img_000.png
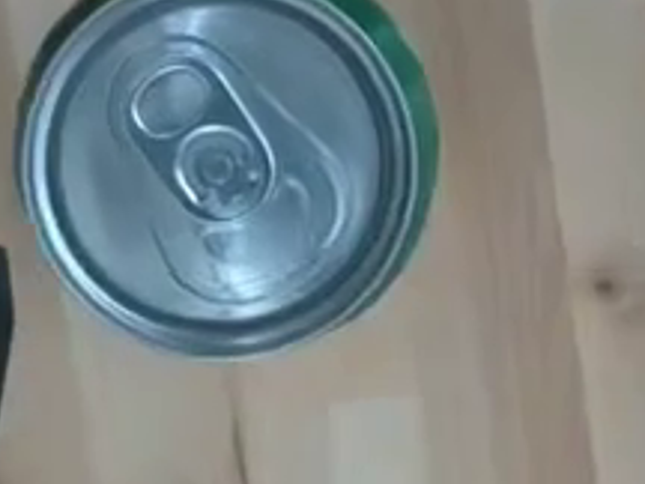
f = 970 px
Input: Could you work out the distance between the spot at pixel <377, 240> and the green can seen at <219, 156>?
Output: roughly 25 millimetres
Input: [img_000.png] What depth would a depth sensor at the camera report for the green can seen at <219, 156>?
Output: roughly 132 millimetres
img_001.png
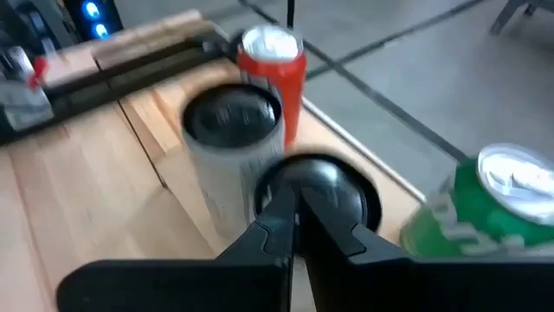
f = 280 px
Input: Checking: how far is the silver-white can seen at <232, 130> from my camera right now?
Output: roughly 145 millimetres
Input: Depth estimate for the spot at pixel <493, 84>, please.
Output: roughly 1824 millimetres
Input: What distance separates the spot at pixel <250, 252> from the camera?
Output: roughly 60 millimetres
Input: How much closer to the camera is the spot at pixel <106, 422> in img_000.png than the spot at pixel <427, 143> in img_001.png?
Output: 1230 millimetres
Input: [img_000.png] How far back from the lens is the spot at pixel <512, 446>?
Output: roughly 274 millimetres
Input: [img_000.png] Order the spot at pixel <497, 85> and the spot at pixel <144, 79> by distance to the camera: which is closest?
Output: the spot at pixel <144, 79>
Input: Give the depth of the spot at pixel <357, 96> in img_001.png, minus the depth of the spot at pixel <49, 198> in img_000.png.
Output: 1586 millimetres
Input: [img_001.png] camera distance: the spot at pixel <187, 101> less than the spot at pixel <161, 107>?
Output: yes
